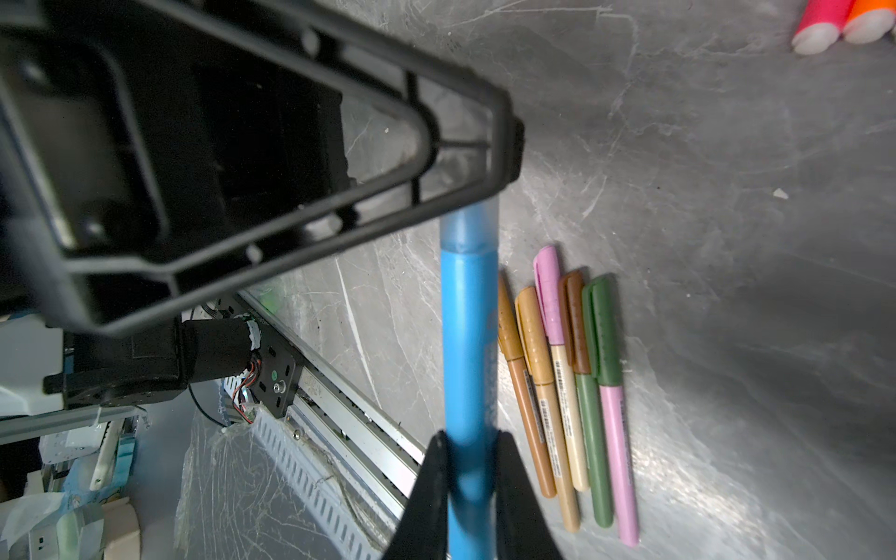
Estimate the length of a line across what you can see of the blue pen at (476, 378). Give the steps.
Physical size ≈ 1.3 cm
Opposite edges: (444, 378), (495, 378)
Size in the image = 495 - 444 = 51 px
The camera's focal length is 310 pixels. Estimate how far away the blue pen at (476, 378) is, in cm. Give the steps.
Depth = focal length · physical size / size in the image = 310 · 1.3 / 51 = 7.9 cm
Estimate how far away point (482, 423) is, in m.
0.081
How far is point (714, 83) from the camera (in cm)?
17.2
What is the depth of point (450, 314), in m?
0.077
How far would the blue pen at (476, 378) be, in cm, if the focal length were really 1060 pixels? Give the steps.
Depth = focal length · physical size / size in the image = 1060 · 1.3 / 51 = 27.0 cm
